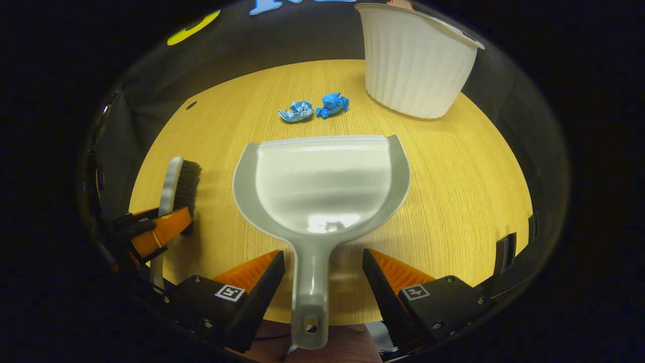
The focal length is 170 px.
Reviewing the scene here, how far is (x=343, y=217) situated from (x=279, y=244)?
0.081 m

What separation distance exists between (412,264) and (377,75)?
317 mm

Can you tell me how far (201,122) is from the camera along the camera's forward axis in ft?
0.985

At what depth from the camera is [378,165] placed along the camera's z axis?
0.197 meters

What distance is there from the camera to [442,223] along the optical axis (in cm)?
16.7

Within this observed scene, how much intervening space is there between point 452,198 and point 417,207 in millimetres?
67

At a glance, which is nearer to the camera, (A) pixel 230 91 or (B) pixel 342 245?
(B) pixel 342 245

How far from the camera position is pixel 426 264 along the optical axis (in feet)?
0.499

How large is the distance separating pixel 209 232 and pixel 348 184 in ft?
0.677

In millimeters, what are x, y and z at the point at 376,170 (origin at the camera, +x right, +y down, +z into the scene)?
(72, -38, 195)

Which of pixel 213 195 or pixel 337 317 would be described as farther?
pixel 213 195

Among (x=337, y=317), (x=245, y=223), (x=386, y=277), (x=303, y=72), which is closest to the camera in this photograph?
(x=386, y=277)

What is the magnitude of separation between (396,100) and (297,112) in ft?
0.570

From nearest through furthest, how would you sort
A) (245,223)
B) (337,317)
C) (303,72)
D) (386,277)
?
(386,277) → (337,317) → (245,223) → (303,72)

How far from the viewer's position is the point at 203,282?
0.233 ft

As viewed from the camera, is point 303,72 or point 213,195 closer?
point 213,195

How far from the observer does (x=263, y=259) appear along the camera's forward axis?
0.128 metres

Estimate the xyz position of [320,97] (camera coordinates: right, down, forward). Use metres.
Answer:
(0.004, -0.229, 0.279)

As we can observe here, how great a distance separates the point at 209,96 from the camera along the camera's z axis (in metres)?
0.360

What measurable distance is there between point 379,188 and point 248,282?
0.172 m

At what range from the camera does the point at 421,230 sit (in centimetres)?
16.9

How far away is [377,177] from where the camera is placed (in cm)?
19.2

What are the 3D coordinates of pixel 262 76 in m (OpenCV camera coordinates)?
(-0.169, -0.416, 0.355)
